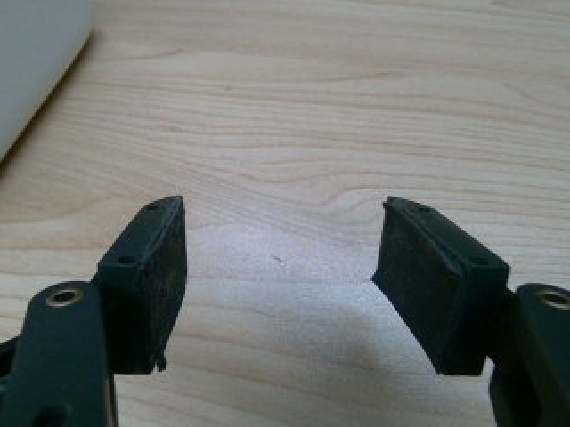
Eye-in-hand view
Q: As seen in the photo, which lies farther from the camera: the spot at pixel (x=104, y=34) or the spot at pixel (x=287, y=125)?
A: spot at pixel (x=104, y=34)
Q: the depth at the spot at pixel (x=196, y=260)? (Unit: centimetres) Leave out the unit.
A: 14
Q: From this vantage point, how far off is the spot at pixel (x=40, y=178)? (Unit: centimetres) Leave out the unit.
A: 16
Q: What's the depth to the spot at pixel (x=241, y=182)? (Unit: centimetres) Leave out the unit.
A: 16
Q: what depth is the spot at pixel (x=179, y=182) at
(Unit: centimetres) Leave out the unit.
A: 16
Q: From this vantage point, how far off is the spot at pixel (x=497, y=93)? (Unit: centimetres) Leave out the unit.
A: 18
Q: How far apart, point to point, are the spot at pixel (x=497, y=93) and the spot at pixel (x=287, y=125)? (Unit: centimetres) Leave out the unit.
A: 9
